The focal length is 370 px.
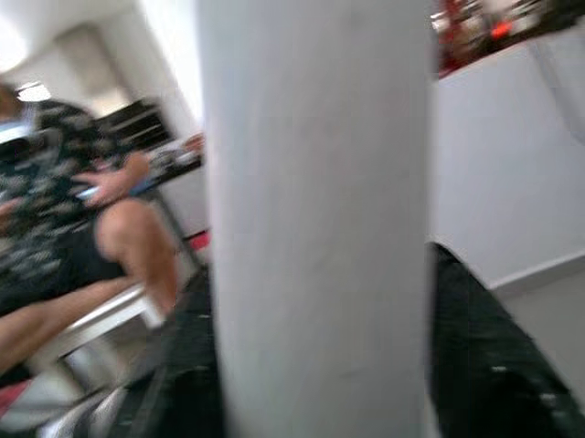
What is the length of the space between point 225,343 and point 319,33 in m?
0.054

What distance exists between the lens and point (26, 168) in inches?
42.50

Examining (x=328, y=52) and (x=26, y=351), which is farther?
(x=26, y=351)

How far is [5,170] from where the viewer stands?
1.064m

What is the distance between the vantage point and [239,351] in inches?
2.29

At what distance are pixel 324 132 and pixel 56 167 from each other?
4.203 ft

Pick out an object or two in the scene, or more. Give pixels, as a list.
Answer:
- seated person (64,220)

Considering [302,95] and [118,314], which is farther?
[118,314]

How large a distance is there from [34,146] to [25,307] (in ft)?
1.541

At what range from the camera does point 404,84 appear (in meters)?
0.066

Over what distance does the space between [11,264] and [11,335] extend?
205mm

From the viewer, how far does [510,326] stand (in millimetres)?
65

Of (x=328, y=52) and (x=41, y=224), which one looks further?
(x=41, y=224)

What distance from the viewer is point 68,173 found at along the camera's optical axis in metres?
1.130

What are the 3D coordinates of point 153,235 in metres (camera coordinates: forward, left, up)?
(0.948, 0.355, -0.053)

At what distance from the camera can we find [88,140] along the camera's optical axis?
120.1 cm

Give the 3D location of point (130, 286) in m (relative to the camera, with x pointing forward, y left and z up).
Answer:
(1.084, 0.475, -0.213)

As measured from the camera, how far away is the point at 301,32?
6.1 cm
